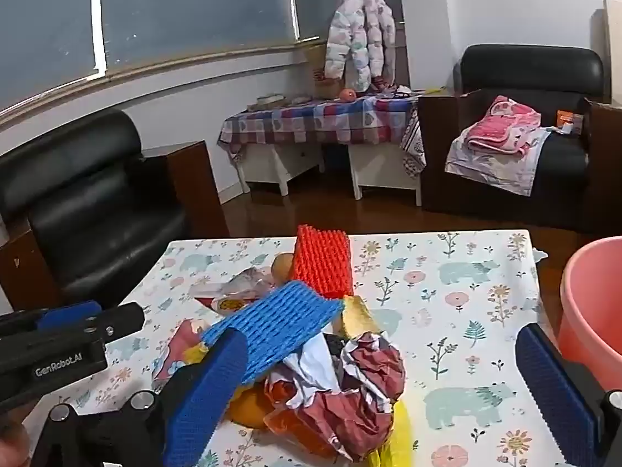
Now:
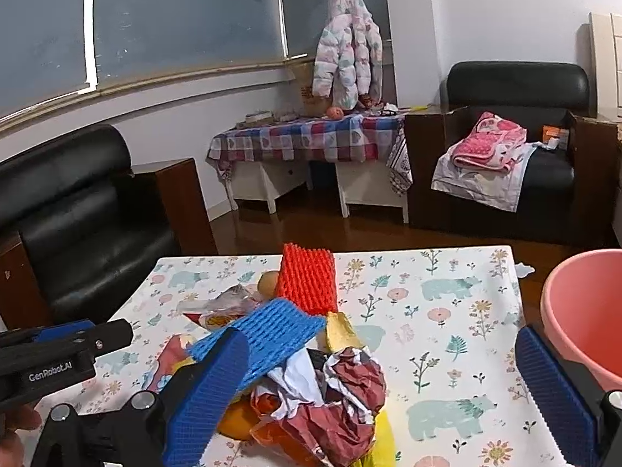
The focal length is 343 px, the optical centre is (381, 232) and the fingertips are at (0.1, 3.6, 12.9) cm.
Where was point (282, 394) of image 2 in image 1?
[297, 381]
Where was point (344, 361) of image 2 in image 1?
[362, 347]
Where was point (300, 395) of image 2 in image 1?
[317, 382]
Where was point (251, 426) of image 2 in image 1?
[265, 414]
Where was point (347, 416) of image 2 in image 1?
[365, 404]
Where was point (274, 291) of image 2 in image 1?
[288, 274]
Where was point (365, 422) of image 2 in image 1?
[383, 411]
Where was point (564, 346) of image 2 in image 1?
[584, 334]
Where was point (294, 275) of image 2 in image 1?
[309, 257]
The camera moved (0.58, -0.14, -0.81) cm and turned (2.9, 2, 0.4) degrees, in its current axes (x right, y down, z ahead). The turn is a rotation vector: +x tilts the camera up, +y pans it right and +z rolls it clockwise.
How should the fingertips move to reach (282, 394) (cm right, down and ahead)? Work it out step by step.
Match in image 1: (297, 381)
Lens distortion: too large to triangulate
Depth by eye: about 18.6 cm
Right of the camera: about -6.1 cm
Down from the camera: about 9.9 cm
From the fingertips = (right, down, depth) - fingertips = (-6.1, 9.9, 18.6) - (0.1, 3.6, 12.9) = (-6.2, 6.3, 5.7) cm
Between the fingers? no
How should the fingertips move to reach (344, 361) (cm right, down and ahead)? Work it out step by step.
Match in image 1: (362, 347)
Lens distortion: small
With the camera's turn undone = (362, 347) rotated by (-2.9, -2, -0.4) degrees = (350, 367)
Disparity in x = 350 - 344 = 6 px, too small to triangulate
Depth by eye: about 20.5 cm
Right of the camera: about -2.4 cm
Down from the camera: about 8.2 cm
From the fingertips = (right, down, depth) - fingertips = (-2.4, 8.2, 20.5) - (0.1, 3.6, 12.9) = (-2.5, 4.6, 7.6) cm
Between the fingers? no
